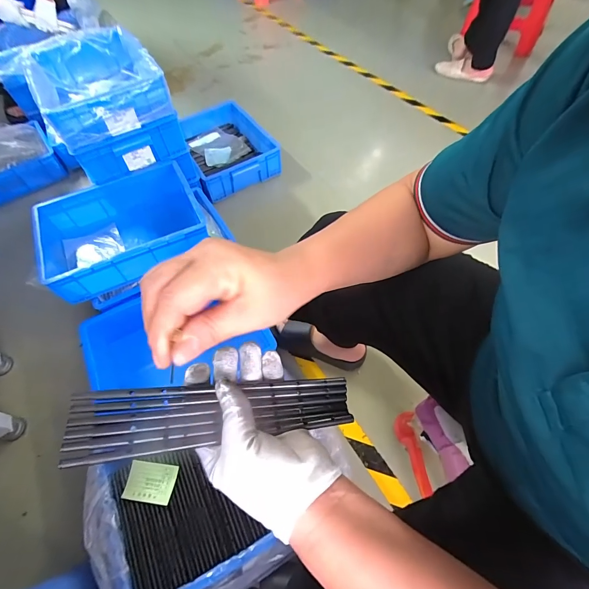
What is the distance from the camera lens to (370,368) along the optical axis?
77.4cm

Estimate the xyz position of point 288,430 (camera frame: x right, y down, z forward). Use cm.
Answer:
(-0.5, 11.3, 26.9)

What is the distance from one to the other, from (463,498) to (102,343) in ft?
2.651

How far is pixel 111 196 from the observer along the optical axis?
0.958m

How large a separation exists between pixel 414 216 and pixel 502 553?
32.8 cm

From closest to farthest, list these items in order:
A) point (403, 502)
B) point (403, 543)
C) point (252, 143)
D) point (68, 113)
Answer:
point (403, 543), point (403, 502), point (68, 113), point (252, 143)

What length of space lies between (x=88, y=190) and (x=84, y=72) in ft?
1.692

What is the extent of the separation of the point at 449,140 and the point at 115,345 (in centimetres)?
197.4

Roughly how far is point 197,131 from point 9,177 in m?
0.725

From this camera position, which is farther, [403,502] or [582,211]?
[403,502]

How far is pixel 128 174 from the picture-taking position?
0.958 metres

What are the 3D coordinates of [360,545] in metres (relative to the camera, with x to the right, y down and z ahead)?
(0.041, 0.159, 0.204)

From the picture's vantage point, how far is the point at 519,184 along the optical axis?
233 mm

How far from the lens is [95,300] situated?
32.63 inches

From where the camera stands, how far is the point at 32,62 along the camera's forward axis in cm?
95.3

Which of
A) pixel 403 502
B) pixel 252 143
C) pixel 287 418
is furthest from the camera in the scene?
pixel 252 143

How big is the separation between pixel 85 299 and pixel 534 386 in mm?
928

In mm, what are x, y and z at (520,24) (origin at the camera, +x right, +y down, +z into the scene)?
(957, -1148, 1444)

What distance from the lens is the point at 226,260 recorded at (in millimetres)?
206

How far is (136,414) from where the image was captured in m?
0.245

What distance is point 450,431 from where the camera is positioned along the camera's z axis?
1.619 ft

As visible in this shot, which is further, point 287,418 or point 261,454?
point 287,418

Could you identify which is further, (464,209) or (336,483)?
(464,209)
